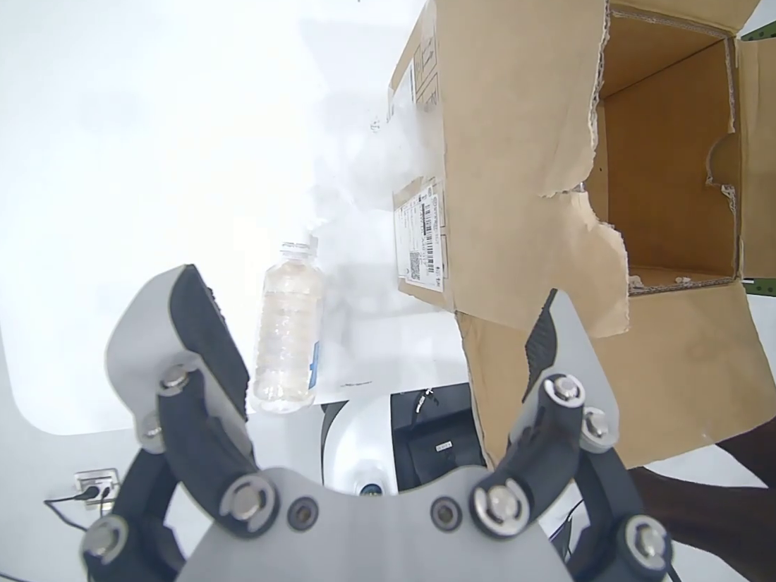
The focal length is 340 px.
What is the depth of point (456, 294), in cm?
21.5
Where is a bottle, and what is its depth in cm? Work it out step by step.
Position in the image: (286, 331)
Edge pixels: (281, 413), (298, 242)
Span in pixels = √((298 - 281)² + (413 - 242)²) = 172 px
Physical span ≈ 16.8 cm
Depth = focal length · physical span / span in pixels = 340 · 16.8 / 172 = 33.2 cm
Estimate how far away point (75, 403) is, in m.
0.336
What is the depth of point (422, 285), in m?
0.290
